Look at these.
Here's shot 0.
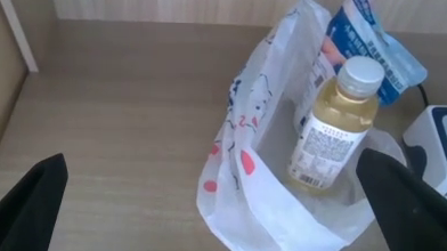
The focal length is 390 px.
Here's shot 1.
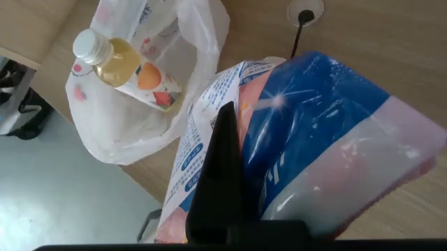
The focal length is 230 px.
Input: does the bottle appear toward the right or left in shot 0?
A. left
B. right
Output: B.
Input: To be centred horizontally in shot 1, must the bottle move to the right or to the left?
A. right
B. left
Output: A.
